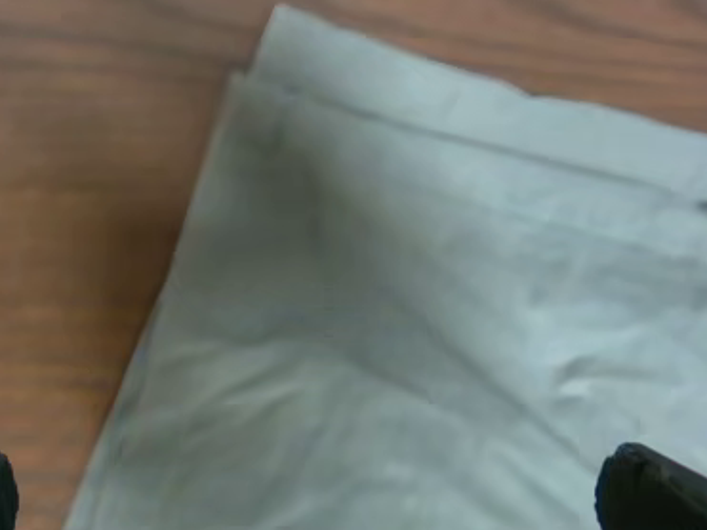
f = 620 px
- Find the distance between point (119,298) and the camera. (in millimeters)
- Point (119,298) sits about 228 mm away.
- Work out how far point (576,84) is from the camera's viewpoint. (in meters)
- 0.30 m.
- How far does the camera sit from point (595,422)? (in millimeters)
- 248 mm from the camera.
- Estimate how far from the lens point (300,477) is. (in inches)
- Somewhere near 9 in.
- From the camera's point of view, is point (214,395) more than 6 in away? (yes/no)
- yes
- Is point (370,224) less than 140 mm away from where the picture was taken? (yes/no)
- no
